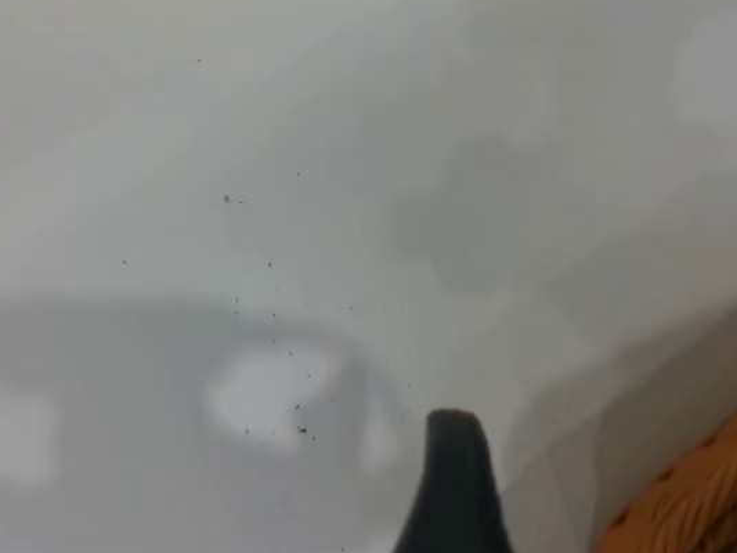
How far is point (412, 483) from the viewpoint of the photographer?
331mm

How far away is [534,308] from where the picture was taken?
35.4 centimetres

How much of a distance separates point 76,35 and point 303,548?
0.215 m

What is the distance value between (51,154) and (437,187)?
15.2 cm

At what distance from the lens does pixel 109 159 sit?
0.324 meters

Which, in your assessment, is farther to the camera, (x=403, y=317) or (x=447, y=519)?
(x=403, y=317)

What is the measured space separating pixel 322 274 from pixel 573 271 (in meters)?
0.108

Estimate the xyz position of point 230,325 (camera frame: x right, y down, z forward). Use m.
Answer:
(-0.053, 0.019, 0.324)

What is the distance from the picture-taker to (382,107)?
13.90 inches

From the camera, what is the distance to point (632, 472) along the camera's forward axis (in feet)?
1.157

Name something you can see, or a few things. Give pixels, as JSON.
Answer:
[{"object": "brown basket", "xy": [716, 520]}]

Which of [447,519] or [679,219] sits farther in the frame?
[679,219]

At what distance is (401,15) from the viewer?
362 mm

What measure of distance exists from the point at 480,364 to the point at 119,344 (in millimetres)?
142

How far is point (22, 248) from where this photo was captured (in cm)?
31.1

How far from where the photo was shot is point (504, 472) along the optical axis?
0.341m

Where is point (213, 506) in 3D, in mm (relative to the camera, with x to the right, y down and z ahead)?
(-57, 85, 312)
